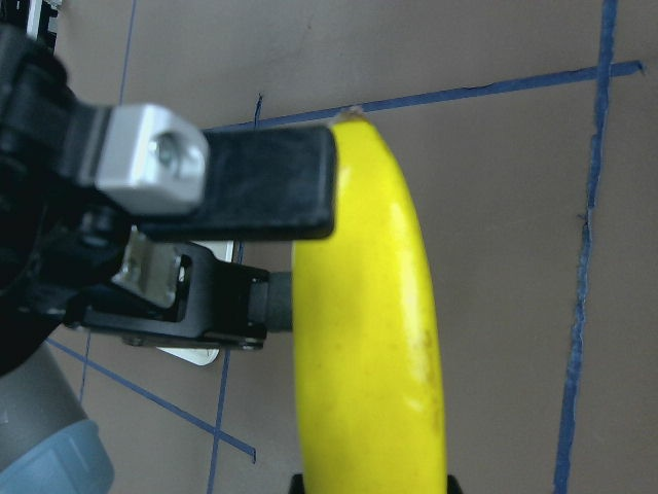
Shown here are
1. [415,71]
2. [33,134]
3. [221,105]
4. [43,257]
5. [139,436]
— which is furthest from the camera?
[139,436]

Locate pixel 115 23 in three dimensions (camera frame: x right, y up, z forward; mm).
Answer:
(-422, 437, 933)

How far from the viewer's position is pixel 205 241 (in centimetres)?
10.9

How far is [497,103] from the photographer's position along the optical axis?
0.407 metres

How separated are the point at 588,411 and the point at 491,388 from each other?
2.80 inches

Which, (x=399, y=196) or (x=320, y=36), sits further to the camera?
(x=320, y=36)

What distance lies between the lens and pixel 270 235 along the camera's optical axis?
0.339ft

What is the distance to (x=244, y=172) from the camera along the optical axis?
0.342ft

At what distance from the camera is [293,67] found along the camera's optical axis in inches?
22.85

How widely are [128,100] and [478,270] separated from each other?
0.732 metres

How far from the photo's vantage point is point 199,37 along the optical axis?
0.725 m

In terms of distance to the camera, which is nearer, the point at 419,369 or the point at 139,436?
the point at 419,369

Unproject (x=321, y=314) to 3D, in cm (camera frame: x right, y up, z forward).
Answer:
(-0.3, -2.0, 13.4)

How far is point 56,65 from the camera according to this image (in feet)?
0.329

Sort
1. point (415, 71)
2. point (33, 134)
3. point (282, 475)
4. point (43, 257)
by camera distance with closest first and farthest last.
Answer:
point (33, 134)
point (43, 257)
point (415, 71)
point (282, 475)

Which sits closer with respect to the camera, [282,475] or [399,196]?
[399,196]

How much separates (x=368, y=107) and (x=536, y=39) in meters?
0.170

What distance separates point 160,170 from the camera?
0.097 meters

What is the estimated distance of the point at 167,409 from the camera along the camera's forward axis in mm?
683

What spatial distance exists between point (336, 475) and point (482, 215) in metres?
0.319

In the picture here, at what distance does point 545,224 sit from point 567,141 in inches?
2.60

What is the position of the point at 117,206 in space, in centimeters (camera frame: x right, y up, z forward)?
(-4.7, 0.9, 10.5)

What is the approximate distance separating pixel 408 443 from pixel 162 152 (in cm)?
9.3
